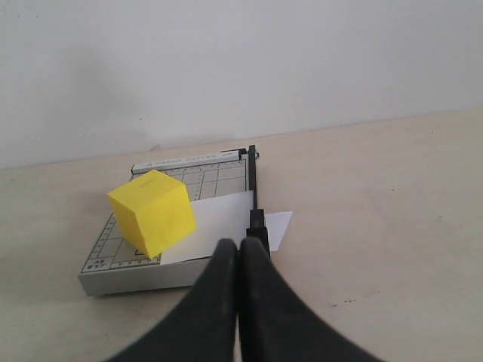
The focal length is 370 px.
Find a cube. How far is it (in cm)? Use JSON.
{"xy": [152, 205], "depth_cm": 36.7}
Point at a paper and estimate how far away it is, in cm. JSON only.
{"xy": [222, 216], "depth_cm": 42.9}
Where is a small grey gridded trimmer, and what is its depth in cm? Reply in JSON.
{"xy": [116, 268], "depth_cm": 38.3}
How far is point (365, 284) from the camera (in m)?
0.361
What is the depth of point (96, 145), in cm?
73.0
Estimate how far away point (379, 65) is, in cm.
63.0
